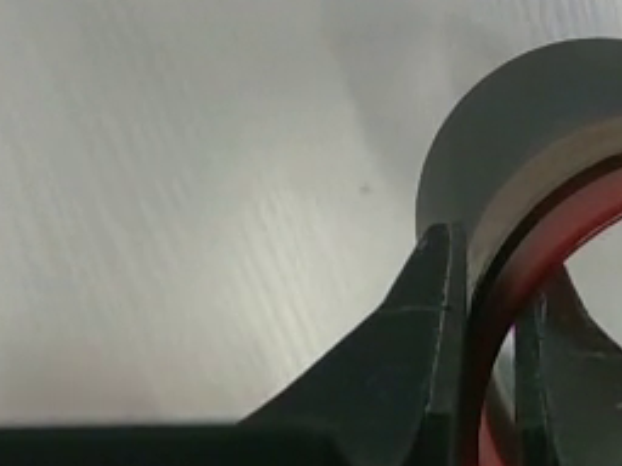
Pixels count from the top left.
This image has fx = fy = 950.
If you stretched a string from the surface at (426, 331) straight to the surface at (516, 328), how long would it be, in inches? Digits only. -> 0.4
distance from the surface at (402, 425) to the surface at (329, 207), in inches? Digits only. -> 8.8
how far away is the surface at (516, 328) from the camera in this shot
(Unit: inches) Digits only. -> 4.0
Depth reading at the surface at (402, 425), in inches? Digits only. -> 3.1
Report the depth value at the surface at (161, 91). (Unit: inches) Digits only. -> 11.2
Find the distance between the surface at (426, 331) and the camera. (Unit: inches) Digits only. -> 4.0
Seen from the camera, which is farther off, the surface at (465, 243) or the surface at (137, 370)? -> surface at (137, 370)
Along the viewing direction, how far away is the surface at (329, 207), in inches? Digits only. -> 11.8
